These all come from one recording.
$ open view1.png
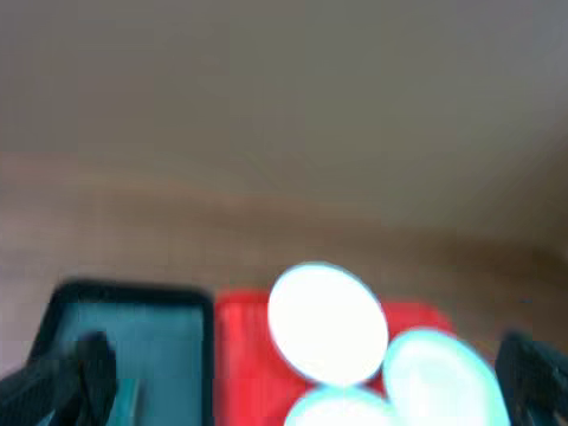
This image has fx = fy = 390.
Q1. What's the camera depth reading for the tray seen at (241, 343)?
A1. The picture puts the tray seen at (241, 343) at a depth of 0.527m.

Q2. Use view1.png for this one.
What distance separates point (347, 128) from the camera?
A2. Seen from the camera, point (347, 128) lies at a depth of 0.675m.

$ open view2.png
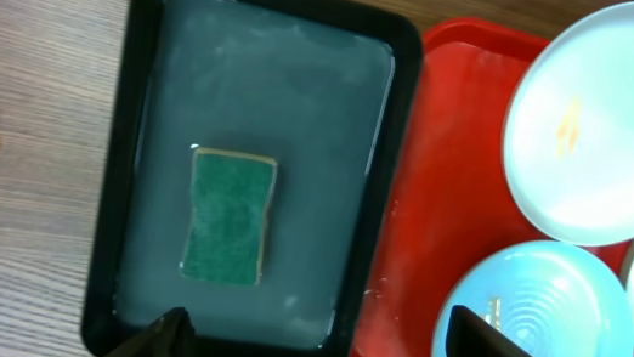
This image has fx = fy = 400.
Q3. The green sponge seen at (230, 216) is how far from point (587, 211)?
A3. The vector from point (587, 211) to the green sponge seen at (230, 216) has a length of 0.290m.

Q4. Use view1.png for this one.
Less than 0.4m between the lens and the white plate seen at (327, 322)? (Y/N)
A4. N

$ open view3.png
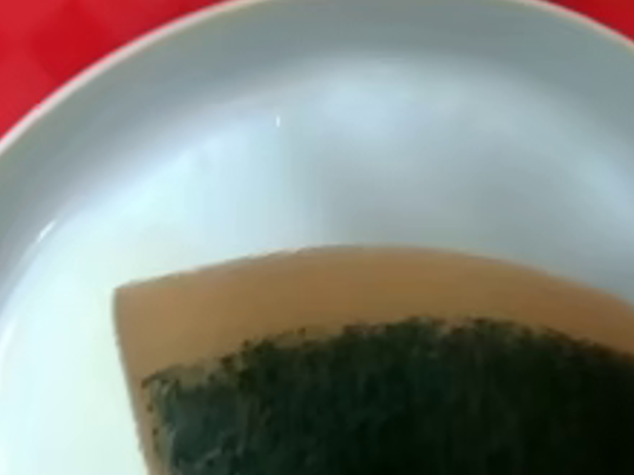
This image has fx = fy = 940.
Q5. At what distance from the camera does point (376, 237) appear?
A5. The depth of point (376, 237) is 0.173m.

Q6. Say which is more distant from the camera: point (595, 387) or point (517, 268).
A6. Looking at point (595, 387) and point (517, 268), the one further back is point (517, 268).

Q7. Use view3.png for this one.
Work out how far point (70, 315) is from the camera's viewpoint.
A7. Looking through the camera, point (70, 315) is about 0.160m away.

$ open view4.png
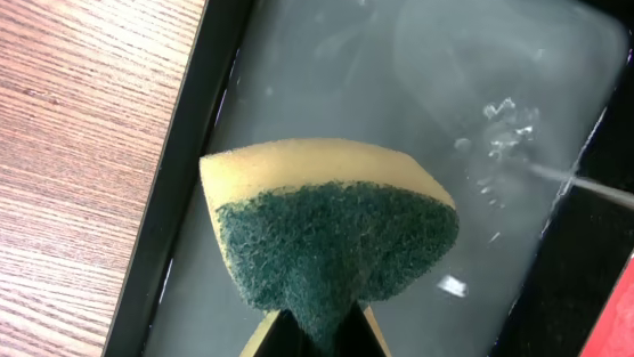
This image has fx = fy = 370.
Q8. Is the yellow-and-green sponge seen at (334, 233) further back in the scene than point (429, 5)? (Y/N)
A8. N

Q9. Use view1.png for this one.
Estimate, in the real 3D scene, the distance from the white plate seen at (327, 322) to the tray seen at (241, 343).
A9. The white plate seen at (327, 322) and the tray seen at (241, 343) sit about 0.135m from each other.

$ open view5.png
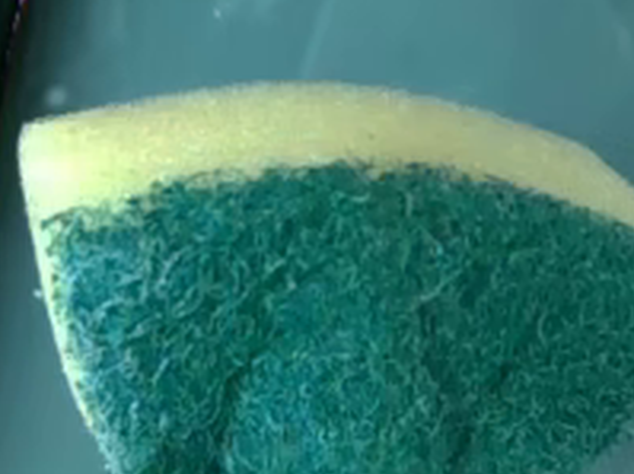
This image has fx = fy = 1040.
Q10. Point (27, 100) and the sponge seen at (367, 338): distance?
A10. Going straight from point (27, 100) to the sponge seen at (367, 338) covers 0.114m.

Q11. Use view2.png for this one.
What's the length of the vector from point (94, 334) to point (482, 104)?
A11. Going straight from point (94, 334) to point (482, 104) covers 0.334m.

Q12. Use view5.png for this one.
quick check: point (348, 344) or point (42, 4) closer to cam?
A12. Of point (348, 344) and point (42, 4), the shallower in depth is point (348, 344).

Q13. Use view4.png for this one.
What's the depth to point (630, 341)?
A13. Judging by eye, point (630, 341) is 0.203m from the camera.

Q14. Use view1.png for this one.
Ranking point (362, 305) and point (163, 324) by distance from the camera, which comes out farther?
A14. Checking point (362, 305) against point (163, 324), the farther from the camera turns out to be point (362, 305).

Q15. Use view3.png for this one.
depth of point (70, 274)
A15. The range from the camera to point (70, 274) is 0.161m.

